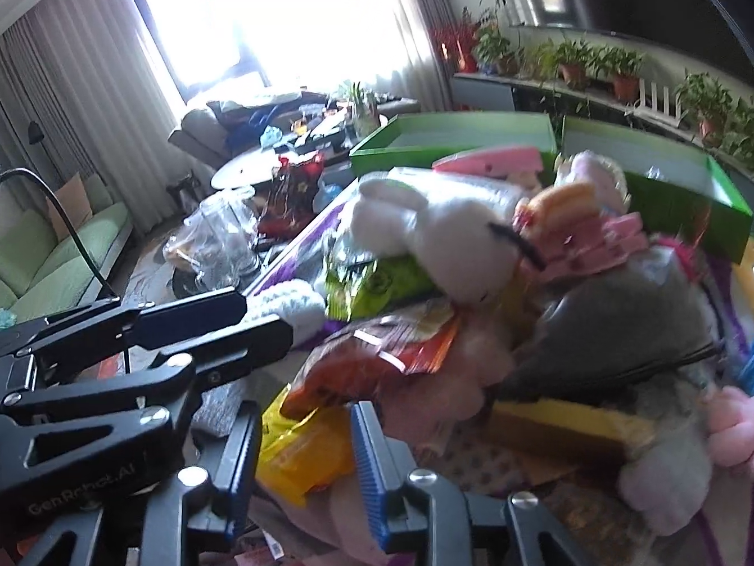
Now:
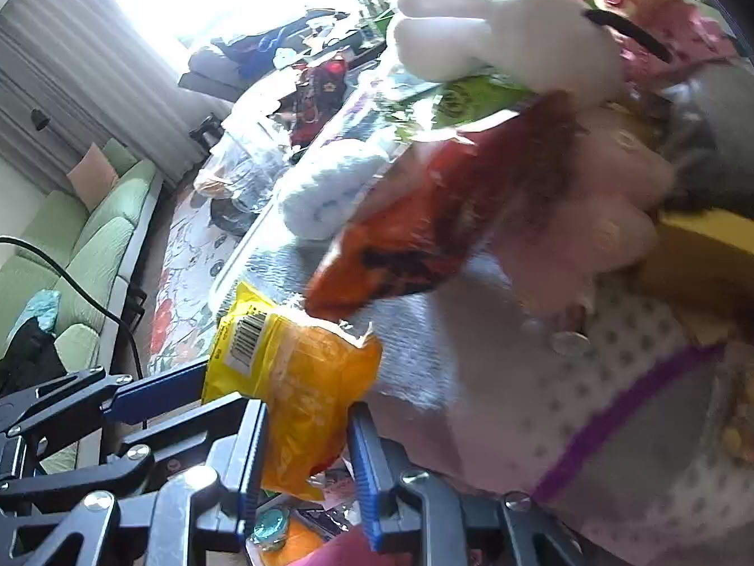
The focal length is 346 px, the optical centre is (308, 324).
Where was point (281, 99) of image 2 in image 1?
[257, 185]
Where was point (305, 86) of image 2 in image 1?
[280, 181]
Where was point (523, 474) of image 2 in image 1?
[378, 552]
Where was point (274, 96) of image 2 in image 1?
[252, 178]
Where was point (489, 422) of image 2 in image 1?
[356, 516]
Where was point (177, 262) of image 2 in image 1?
hidden
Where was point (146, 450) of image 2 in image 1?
moved
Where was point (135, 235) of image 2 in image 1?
[96, 279]
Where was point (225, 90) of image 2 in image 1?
[209, 156]
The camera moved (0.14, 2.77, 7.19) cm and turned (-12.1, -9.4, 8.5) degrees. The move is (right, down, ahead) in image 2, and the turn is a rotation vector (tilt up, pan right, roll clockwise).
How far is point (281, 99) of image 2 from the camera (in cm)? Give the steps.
In image 1: (257, 185)
Lens distortion: too large to triangulate
Depth by eye ≈ 86.7 cm
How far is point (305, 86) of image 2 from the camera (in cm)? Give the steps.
In image 1: (280, 181)
Lens distortion: too large to triangulate
Depth by eye ≈ 67.4 cm
